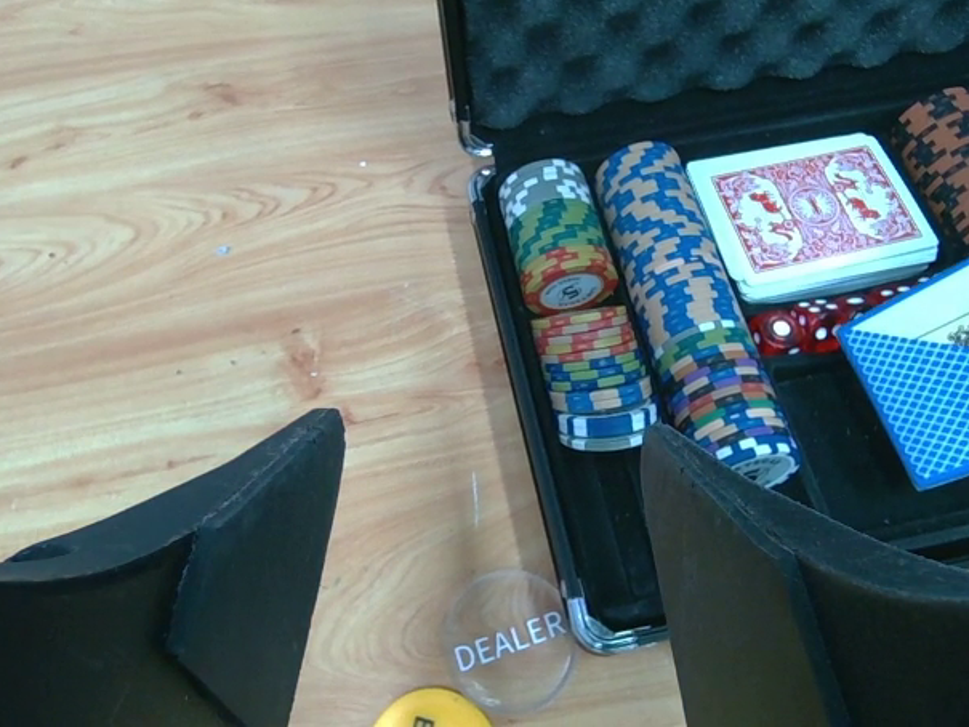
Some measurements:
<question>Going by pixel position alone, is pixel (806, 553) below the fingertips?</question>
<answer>Yes.</answer>
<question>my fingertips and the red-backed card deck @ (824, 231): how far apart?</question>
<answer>The separation between the fingertips and the red-backed card deck @ (824, 231) measures 21.7 cm.</answer>
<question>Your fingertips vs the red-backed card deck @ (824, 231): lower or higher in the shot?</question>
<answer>The fingertips are lower in the shot.</answer>
